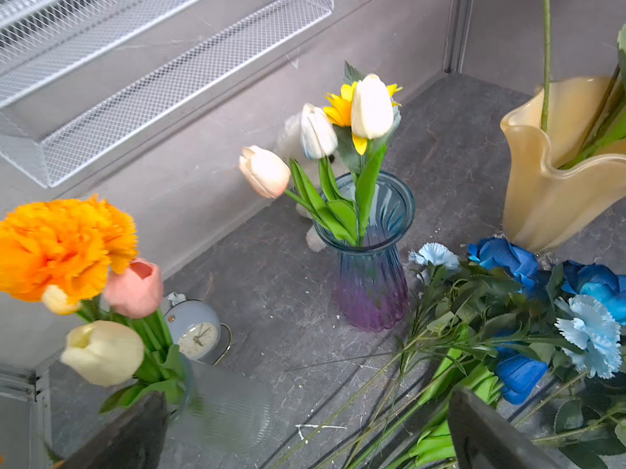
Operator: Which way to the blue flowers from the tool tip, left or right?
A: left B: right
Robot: B
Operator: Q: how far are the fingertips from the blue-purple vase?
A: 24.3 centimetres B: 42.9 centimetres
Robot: A
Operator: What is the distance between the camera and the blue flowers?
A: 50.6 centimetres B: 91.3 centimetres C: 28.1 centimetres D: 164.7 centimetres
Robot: C
